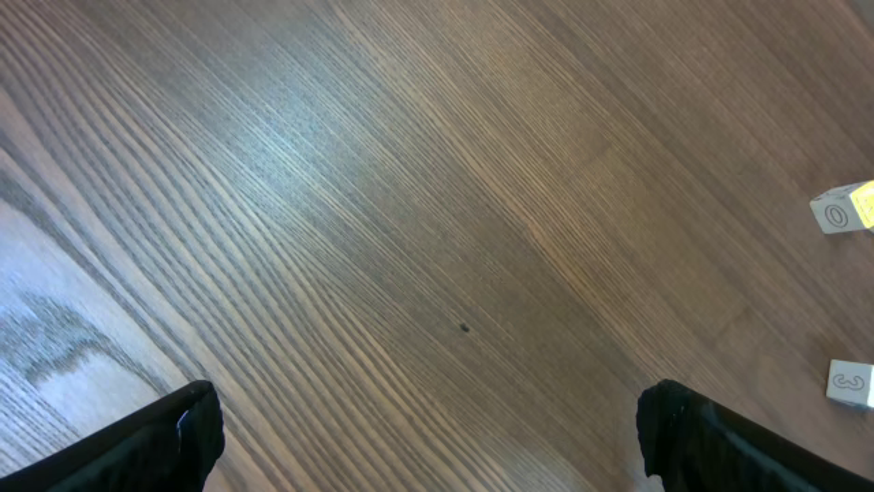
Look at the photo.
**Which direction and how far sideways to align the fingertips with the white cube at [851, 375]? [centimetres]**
31.4 cm to the right

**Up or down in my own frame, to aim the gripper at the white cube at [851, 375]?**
down

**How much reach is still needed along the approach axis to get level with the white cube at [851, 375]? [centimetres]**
approximately 18.7 cm

